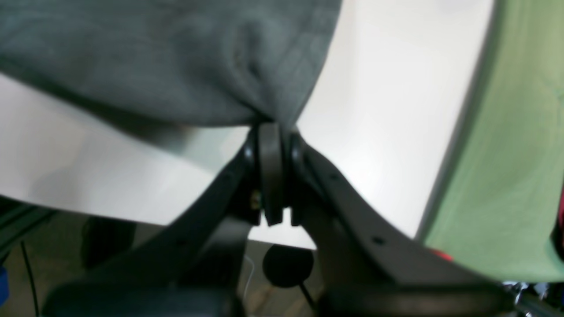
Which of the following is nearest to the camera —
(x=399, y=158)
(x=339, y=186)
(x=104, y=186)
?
(x=339, y=186)

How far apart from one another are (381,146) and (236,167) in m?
0.148

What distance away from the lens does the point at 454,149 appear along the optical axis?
220 millimetres

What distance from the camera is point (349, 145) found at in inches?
7.50

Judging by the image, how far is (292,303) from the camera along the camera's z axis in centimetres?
103.0

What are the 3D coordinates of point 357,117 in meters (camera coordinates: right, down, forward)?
(0.058, -0.032, 0.189)

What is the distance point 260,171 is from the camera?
0.093 m

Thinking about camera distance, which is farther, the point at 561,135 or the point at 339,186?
the point at 561,135

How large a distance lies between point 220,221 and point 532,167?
32.8cm

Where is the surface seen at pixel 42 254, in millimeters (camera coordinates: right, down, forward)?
(-733, 291, 724)

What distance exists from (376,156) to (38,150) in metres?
0.225

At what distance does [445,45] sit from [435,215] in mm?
146

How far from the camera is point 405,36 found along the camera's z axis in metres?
0.189

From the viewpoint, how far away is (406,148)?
20.5cm

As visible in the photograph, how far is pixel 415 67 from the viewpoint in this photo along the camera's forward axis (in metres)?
0.196

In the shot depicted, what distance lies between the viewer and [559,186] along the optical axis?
26.3cm

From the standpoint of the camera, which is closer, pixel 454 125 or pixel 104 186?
pixel 104 186

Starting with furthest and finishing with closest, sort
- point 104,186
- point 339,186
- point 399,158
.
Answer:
point 399,158
point 104,186
point 339,186

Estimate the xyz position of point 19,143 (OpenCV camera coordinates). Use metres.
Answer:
(-0.147, -0.009, 0.133)

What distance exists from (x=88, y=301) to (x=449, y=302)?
57mm

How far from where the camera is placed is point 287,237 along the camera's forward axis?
7.40 inches

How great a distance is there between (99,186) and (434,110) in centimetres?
25.7

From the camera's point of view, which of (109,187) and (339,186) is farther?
(109,187)
